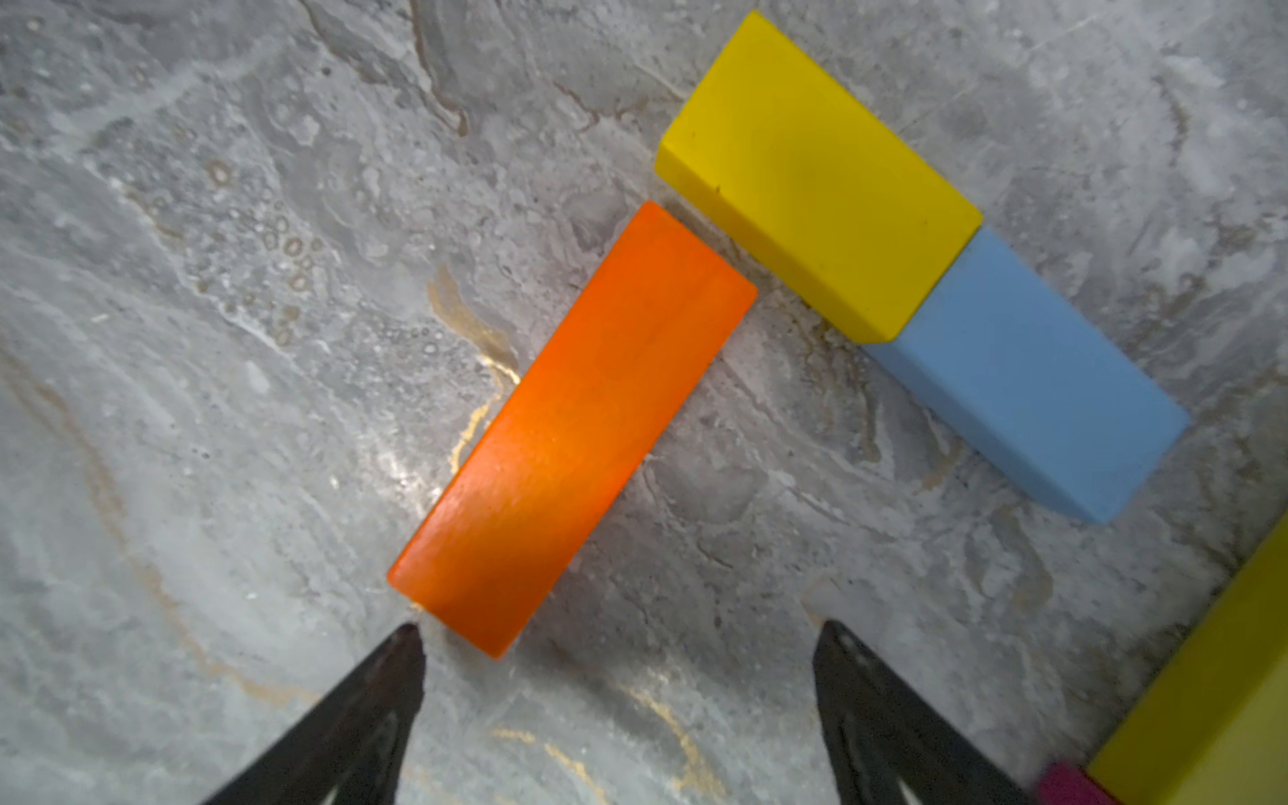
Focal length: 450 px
Query: Check whether the long orange rectangular block near (614, 373) measures more than 60mm from side to side. Return a boolean.
Result: false
Query: How long does the yellow block near (780, 157) measure from end to end? No need to be exact.
Result: 60mm
Query: how long the long orange rectangular block near (614, 373) in real life
No need to be exact.
Result: 89mm
